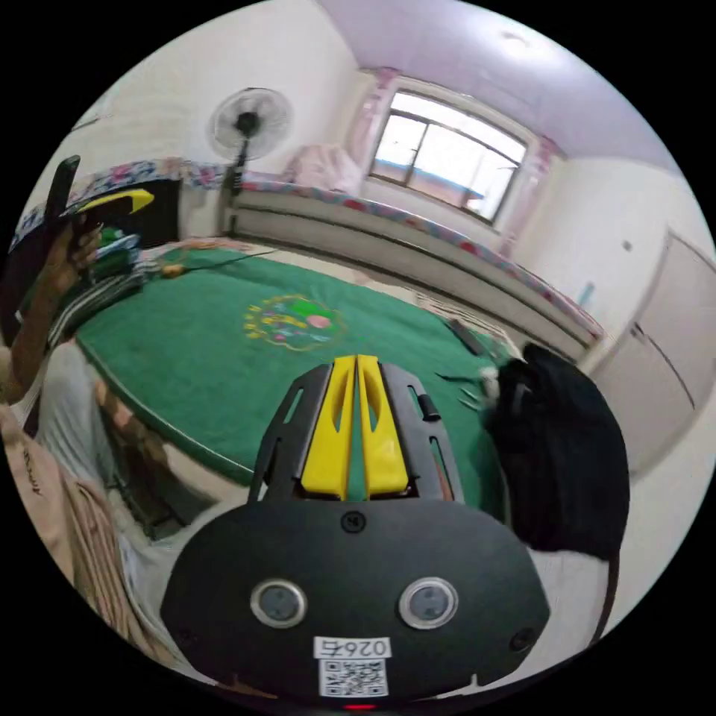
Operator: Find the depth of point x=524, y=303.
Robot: 1.54 m.
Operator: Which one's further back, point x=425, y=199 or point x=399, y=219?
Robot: point x=425, y=199
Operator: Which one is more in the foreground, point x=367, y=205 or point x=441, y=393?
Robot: Point x=441, y=393, I think.
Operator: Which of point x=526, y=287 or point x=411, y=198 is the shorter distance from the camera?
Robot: Point x=526, y=287 is closer.
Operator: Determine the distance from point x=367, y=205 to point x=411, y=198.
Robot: Straight line: 2.16 m.
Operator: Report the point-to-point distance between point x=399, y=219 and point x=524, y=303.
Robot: They're about 1.35 m apart.
